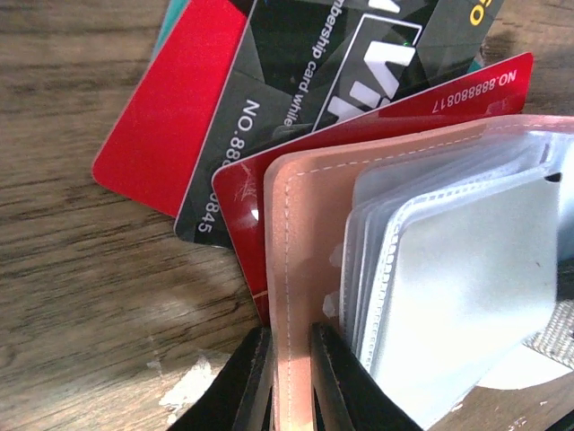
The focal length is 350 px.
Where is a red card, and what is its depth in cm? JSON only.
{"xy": [146, 159], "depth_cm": 6.0}
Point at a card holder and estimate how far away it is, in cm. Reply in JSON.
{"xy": [309, 184], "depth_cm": 7.1}
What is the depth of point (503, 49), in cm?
8.9
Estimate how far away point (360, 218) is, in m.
0.07
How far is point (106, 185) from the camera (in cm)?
5.9
